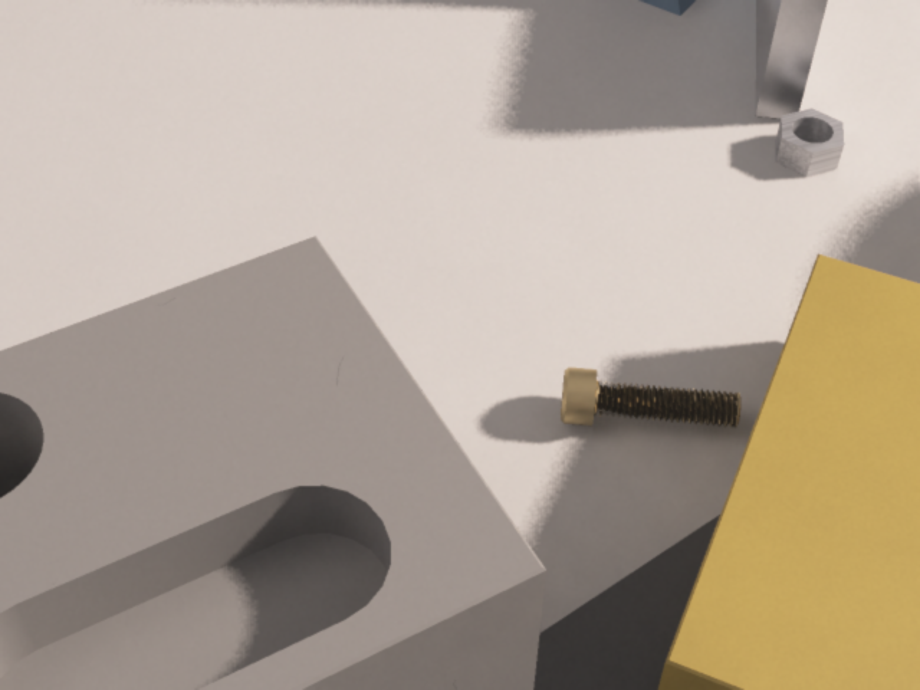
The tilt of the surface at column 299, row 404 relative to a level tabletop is 0°.
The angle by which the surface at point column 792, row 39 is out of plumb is 0°.
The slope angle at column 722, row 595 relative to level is 0°.
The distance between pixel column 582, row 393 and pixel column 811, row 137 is 12 centimeters.
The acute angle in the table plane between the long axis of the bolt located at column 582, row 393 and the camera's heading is 84°.
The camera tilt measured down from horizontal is 49°.
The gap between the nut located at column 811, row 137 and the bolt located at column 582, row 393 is 8 centimeters.
